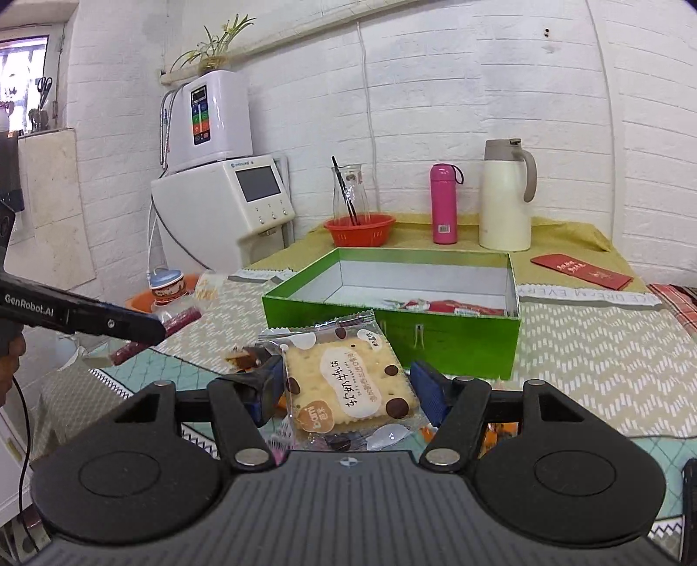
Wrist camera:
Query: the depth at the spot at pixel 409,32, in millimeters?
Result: 680 millimeters.
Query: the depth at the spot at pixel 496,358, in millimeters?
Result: 277 millimeters.
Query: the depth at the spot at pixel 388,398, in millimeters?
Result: 127 millimeters.
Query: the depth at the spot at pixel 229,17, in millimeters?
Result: 824 millimeters.
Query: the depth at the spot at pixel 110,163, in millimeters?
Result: 850 millimeters.
